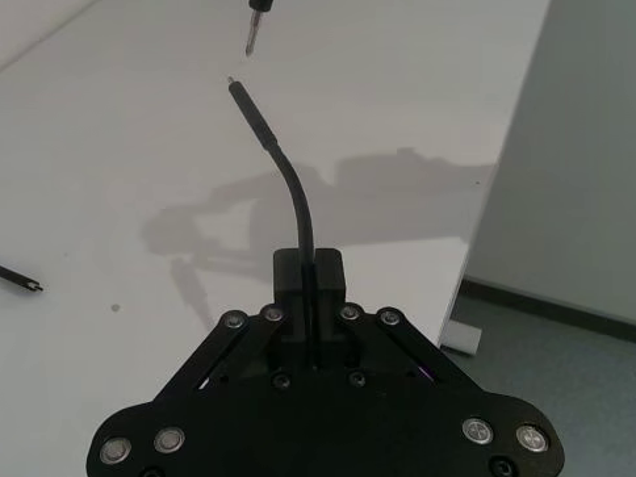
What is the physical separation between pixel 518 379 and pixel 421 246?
865mm

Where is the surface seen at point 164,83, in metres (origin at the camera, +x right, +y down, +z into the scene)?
(-0.141, -0.142, 0.465)

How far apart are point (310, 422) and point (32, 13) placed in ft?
1.951

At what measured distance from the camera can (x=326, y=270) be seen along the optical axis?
16.2 centimetres

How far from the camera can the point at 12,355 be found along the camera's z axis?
0.289 meters

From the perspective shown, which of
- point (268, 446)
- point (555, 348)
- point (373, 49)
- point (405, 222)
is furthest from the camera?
point (555, 348)

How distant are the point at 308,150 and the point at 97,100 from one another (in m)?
0.217

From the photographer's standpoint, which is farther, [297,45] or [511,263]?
[511,263]

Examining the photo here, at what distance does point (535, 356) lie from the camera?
1085 millimetres

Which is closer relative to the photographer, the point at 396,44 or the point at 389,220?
the point at 389,220

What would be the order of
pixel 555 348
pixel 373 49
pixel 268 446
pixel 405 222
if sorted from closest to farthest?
pixel 268 446 → pixel 405 222 → pixel 373 49 → pixel 555 348

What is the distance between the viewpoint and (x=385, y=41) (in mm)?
467

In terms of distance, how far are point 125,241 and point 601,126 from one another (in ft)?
2.661

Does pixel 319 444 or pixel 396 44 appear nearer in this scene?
pixel 319 444

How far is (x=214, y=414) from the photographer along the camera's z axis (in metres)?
0.104

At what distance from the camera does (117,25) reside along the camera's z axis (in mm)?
552

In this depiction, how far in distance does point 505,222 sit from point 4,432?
3.190ft

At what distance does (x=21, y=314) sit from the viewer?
1.008 feet

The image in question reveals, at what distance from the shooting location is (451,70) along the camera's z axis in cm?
42.6

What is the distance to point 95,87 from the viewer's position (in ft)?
1.544

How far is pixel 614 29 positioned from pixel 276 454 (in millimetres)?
877

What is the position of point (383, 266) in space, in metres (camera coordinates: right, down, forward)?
(0.037, 0.016, 0.301)

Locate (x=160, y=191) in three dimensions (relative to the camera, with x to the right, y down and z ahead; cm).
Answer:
(-11.4, -3.4, 37.0)
